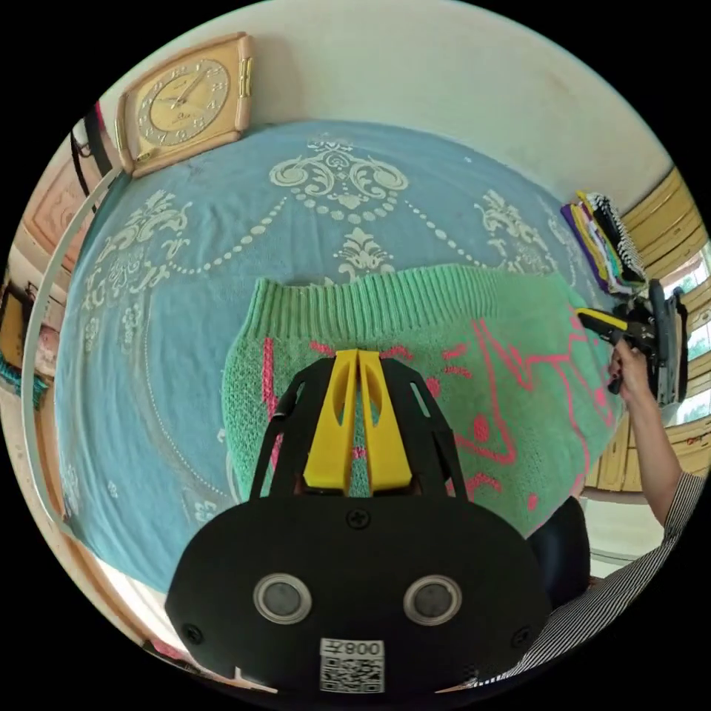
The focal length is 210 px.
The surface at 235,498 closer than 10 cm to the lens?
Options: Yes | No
No
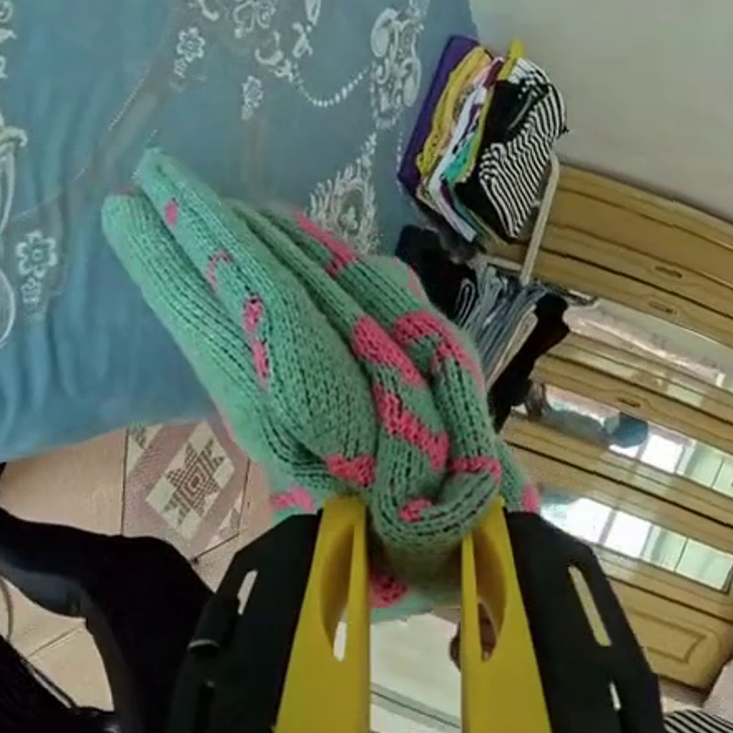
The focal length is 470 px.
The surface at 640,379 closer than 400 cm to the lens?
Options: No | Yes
Yes
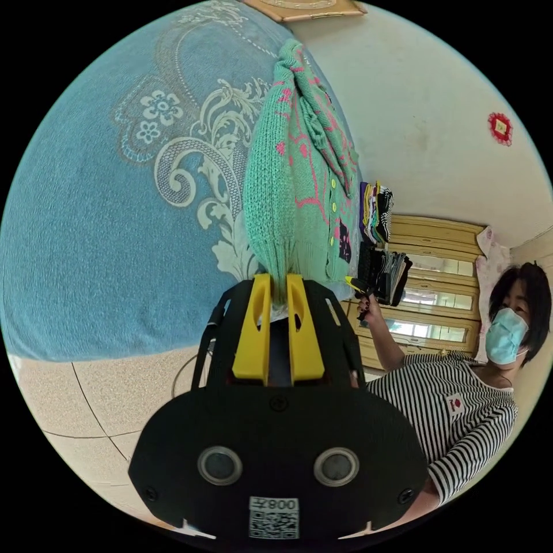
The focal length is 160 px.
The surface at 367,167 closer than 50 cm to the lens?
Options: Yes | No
No
